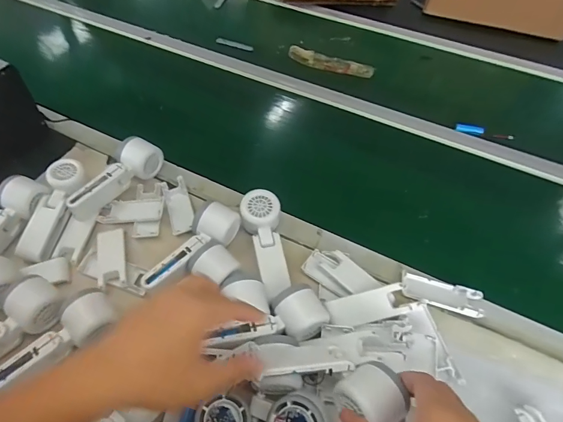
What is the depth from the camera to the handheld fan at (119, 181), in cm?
56.9
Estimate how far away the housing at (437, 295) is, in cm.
48.8
